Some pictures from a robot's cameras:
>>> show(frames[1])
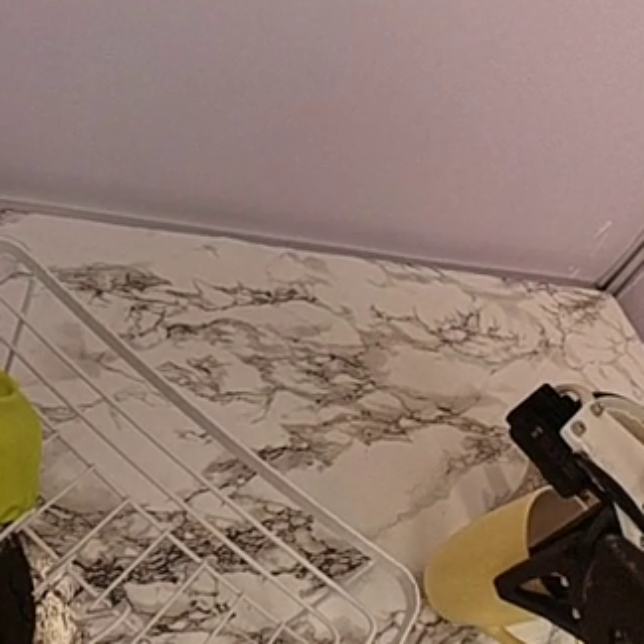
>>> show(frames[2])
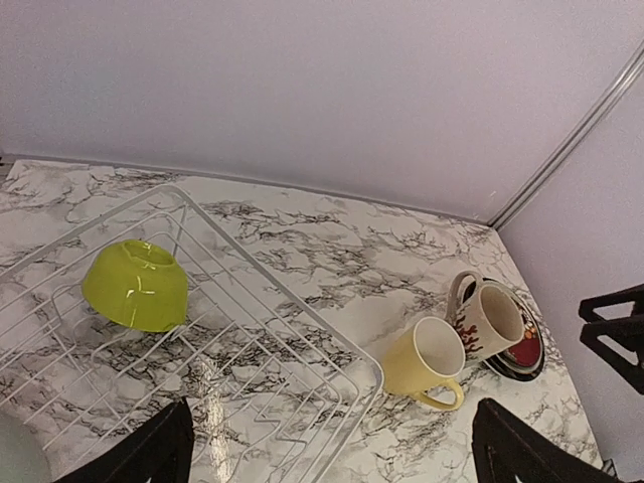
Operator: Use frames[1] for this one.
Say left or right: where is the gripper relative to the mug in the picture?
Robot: left
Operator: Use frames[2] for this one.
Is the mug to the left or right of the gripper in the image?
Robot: right
